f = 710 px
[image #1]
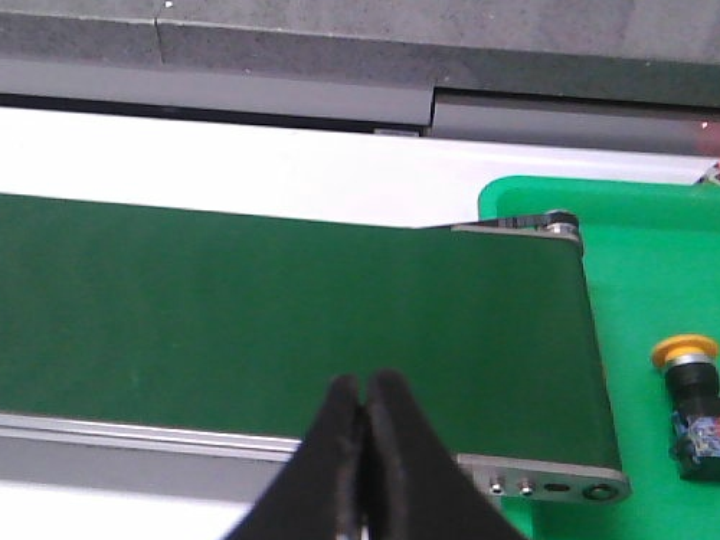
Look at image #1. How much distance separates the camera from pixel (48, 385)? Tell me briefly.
34.6 centimetres, roughly.
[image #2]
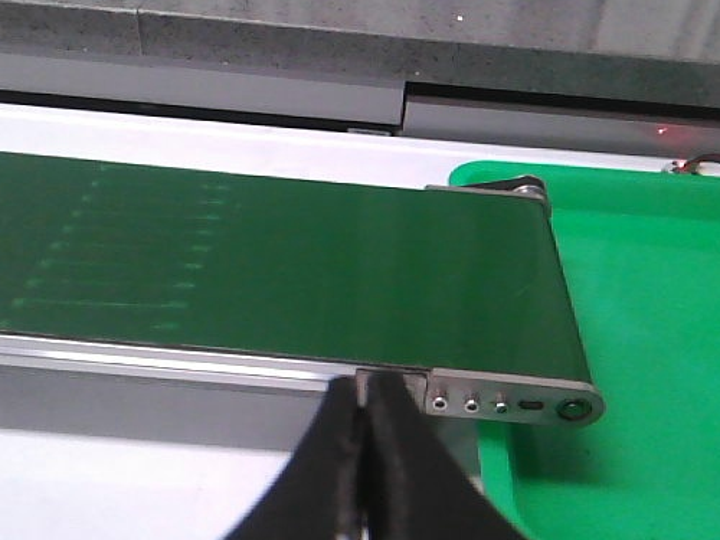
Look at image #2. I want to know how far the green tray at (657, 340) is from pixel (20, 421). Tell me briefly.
About 37.3 centimetres, straight-line.
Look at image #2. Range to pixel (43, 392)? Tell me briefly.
The camera is 38.7 centimetres from pixel (43, 392).
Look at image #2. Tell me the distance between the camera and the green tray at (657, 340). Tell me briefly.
Looks like 45.1 centimetres.
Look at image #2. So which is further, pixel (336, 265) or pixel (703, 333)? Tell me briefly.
Pixel (703, 333) is more distant.
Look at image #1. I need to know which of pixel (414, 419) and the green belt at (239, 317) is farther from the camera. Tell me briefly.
The green belt at (239, 317) sits farther back.
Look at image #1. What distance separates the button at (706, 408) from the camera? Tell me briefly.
That's 39.3 centimetres.
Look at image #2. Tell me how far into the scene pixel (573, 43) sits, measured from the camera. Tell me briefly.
Maybe 57.5 centimetres.
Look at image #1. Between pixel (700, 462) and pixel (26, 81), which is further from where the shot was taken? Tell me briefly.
Pixel (26, 81) sits farther back.
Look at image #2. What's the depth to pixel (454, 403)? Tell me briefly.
Its depth is about 33.3 centimetres.
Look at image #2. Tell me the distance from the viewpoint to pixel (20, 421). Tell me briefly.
The depth is 37.6 centimetres.
